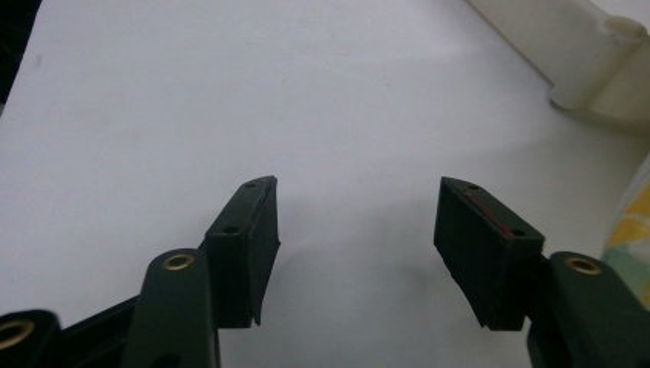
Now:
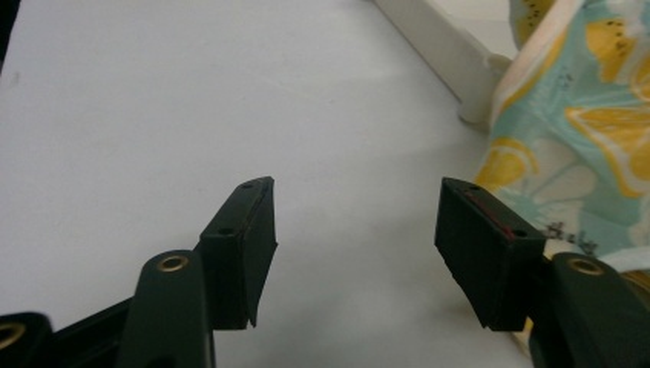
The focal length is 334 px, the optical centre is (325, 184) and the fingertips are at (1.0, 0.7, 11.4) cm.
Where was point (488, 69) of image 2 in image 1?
[605, 36]
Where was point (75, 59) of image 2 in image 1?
[99, 39]
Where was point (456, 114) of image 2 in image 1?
[546, 98]
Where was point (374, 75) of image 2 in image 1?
[439, 53]
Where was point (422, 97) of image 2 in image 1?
[499, 78]
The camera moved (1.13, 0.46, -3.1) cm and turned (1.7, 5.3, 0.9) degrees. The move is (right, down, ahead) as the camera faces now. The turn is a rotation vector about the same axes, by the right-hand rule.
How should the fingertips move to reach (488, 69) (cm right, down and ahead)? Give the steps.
Same point in image 1: (605, 36)
Lens distortion: small
Without the rotation = (605, 36) rotated by (-1.7, -5.3, -0.9) degrees = (551, 53)
Parallax in x = 551 − 488 = 63 px
Pixels from centre = 551 − 325 = 226 px
Depth = (focal length × move right − pixels from centre × move ahead) / parallax = (334 × 1.13 − 226 × (-3.1)) / 63 = (377.42 − (-700.6)) / 63 = 1078.02 / 63 = 17.1 cm
Right of the camera = (x − centre x) × depth / focal length = (488 − 325) × 17.1 / 334 = 8.3 cm
Down from the camera = (y − centre y) × depth / focal length = (69 − 184) × 17.1 / 334 = -5.9 cm
From the fingertips = (right, down, depth) − fingertips = (8.3, -5.9, 17.1) − (1.0, 0.7, 11.4) = (7.3, -6.6, 5.7) cm
Between the fingers? no
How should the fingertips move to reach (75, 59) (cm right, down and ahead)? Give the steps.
Same point in image 1: (99, 39)
Lens distortion: small
Without the rotation = (99, 39) rotated by (-1.7, -5.3, -0.9) degrees = (52, 45)
Parallax in x = 52 − 75 = -23 px
Pixels from centre = 52 − 325 = -273 px
Depth = (focal length × move right − pixels from centre × move ahead) / parallax = (334 × 1.13 − (-273) × (-3.1)) / (-23) = (377.42 − 846.3) / (-23) = -468.88 / (-23) = 20.4 cm
Right of the camera ≈ -15.4 cm
Down from the camera ≈ -7.8 cm
From the fingertips = (right, down, depth) − fingertips = (-15.4, -7.8, 20.4) − (1.0, 0.7, 11.4) = (-16.4, -8.5, 9.0) cm
Between the fingers? no
